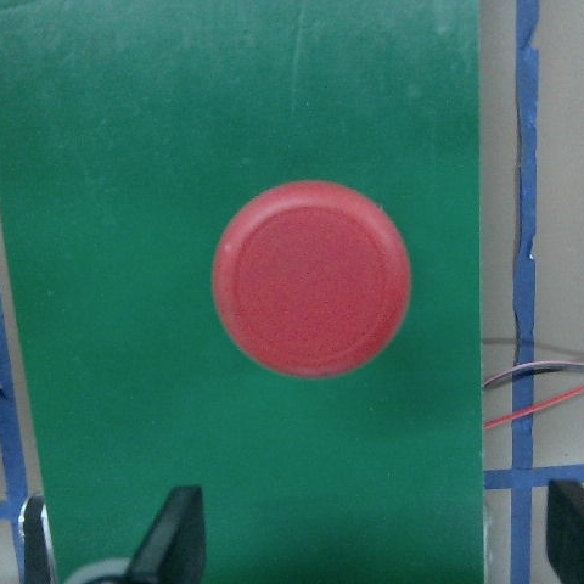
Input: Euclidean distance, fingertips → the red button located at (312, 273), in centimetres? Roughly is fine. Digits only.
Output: 7
